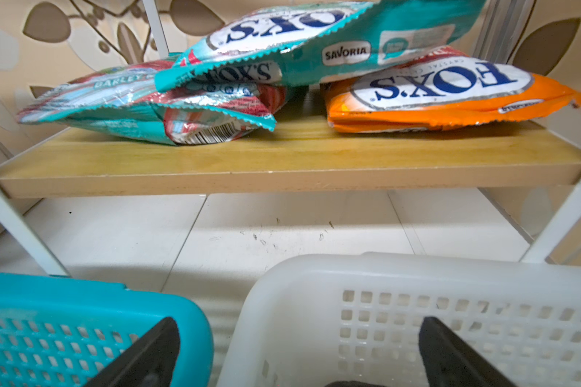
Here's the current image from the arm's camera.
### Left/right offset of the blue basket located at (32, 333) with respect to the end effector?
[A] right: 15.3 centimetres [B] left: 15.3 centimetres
B

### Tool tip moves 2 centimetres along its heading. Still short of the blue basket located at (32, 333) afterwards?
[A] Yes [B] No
A

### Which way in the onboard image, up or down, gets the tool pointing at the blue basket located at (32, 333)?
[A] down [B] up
A

